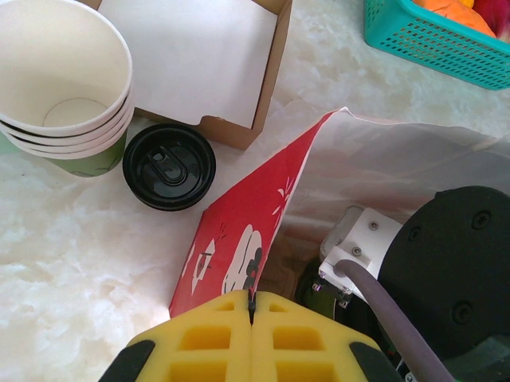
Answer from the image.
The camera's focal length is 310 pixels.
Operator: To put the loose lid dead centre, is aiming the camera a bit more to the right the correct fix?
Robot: no
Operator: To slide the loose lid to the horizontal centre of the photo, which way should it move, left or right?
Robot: right
